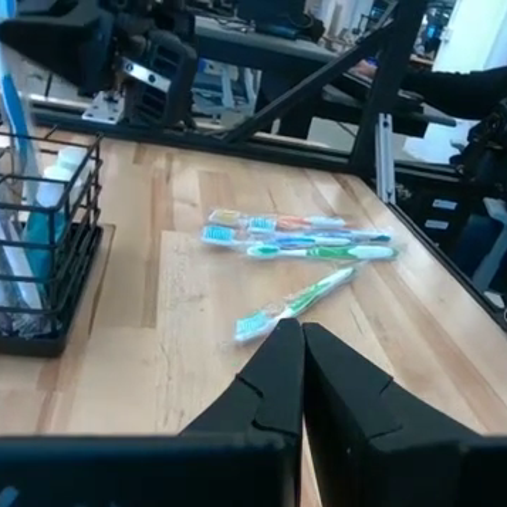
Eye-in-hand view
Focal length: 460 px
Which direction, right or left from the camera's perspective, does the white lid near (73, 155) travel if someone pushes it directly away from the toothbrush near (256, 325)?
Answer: Left
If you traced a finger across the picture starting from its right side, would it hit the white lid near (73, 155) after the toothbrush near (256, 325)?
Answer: Yes
